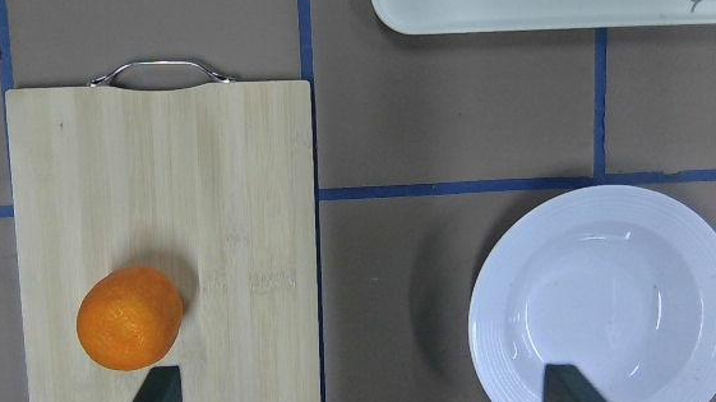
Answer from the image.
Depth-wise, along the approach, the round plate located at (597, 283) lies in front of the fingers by 33.4 cm.
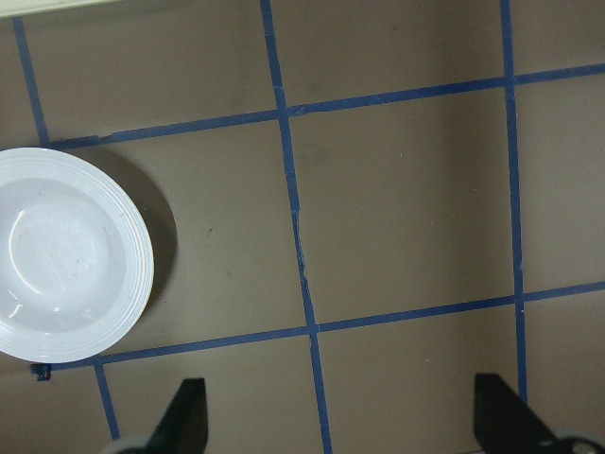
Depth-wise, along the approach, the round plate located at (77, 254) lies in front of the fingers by 30.4 cm.
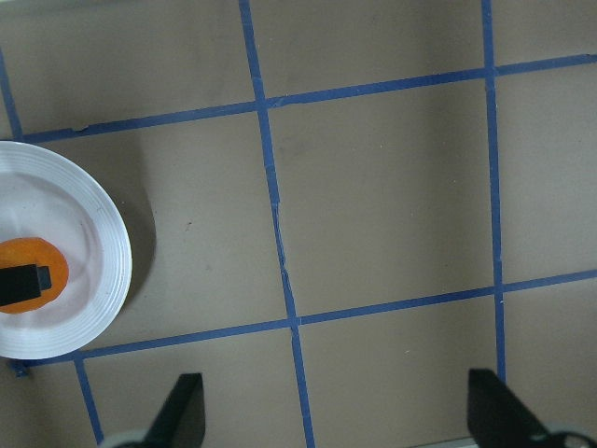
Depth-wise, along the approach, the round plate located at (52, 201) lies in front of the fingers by 28.1 cm.
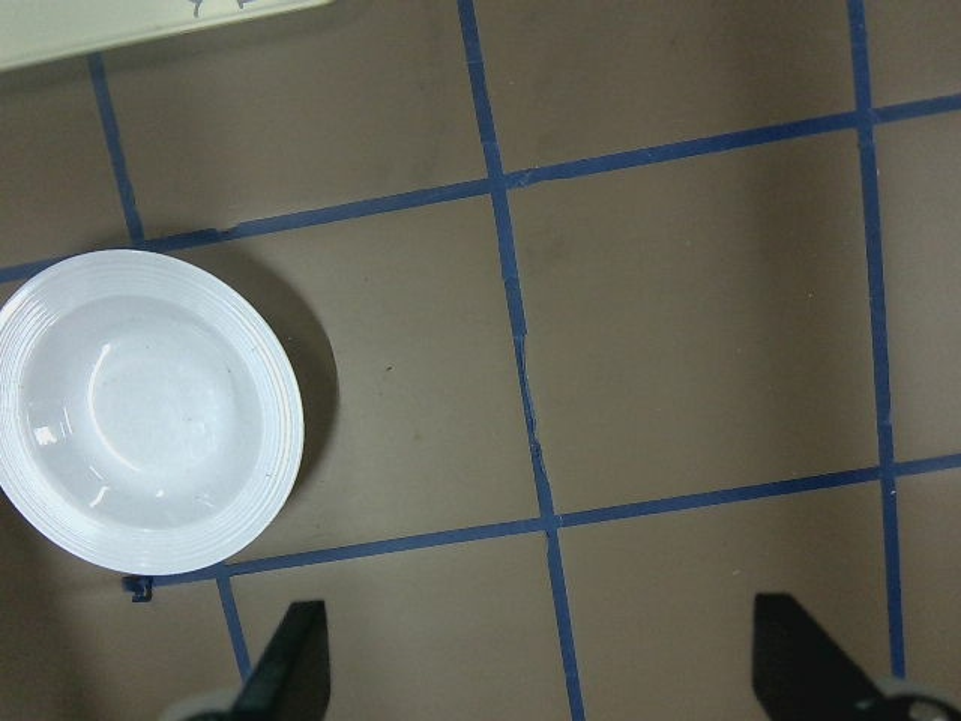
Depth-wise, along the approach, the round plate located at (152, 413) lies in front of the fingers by 32.6 cm.
